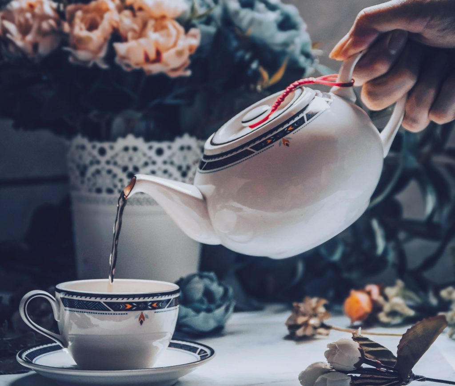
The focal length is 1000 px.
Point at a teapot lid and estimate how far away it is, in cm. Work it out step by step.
Pixel: (256, 116)
Edge pixels: (205, 147), (314, 91)
Apparent span = √((314 − 205)² + (147 − 91)²) = 123 px
True span ≈ 8.9 cm
Depth = focal length × true span / apparent span = 1000 × 8.9 / 123 = 72.4 cm
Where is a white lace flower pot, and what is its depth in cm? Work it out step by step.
Pixel: (140, 213)
Edge pixels: (119, 139), (141, 277)
Apparent span = √((141 − 119)² + (277 − 139)²) = 140 px
True span ≈ 13.5 cm
Depth = focal length × true span / apparent span = 1000 × 13.5 / 140 = 96.4 cm
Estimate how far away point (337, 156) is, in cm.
68.8
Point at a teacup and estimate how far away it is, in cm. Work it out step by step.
Pixel: (110, 321)
Edge pixels: (21, 317), (174, 323)
Apparent span = √((174 − 21)² + (323 − 317)²) = 153 px
True span ≈ 11.2 cm
Depth = focal length × true span / apparent span = 1000 × 11.2 / 153 = 73.2 cm
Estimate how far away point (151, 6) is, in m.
0.896
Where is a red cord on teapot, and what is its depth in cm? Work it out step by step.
Pixel: (299, 83)
Edge pixels: (249, 127), (353, 79)
Apparent span = √((353 − 249)² + (127 − 79)²) = 115 px
True span ≈ 8.4 cm
Depth = focal length × true span / apparent span = 1000 × 8.4 / 115 = 73.0 cm
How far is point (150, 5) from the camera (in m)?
0.896
